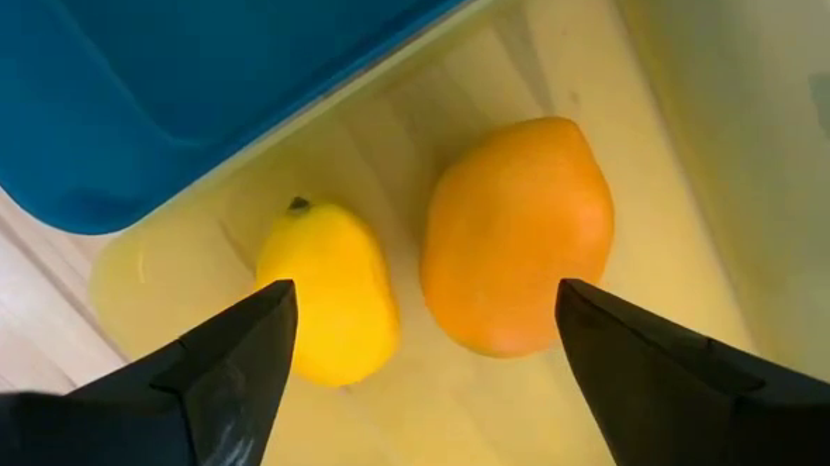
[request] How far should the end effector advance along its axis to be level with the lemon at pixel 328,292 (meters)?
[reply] 0.028 m.
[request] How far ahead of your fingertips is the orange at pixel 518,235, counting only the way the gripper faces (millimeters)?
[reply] 18 mm.
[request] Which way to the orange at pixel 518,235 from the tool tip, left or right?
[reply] Right.
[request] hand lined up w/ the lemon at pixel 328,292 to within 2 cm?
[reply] No.
